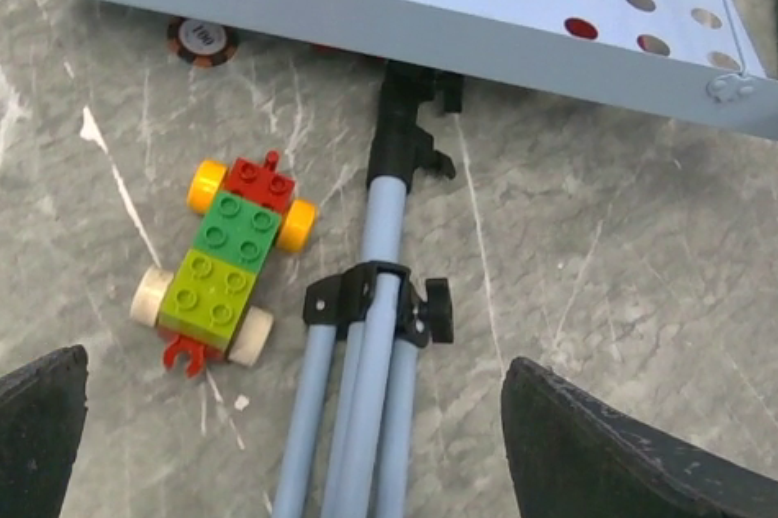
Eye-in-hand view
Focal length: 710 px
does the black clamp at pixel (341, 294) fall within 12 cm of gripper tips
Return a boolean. false
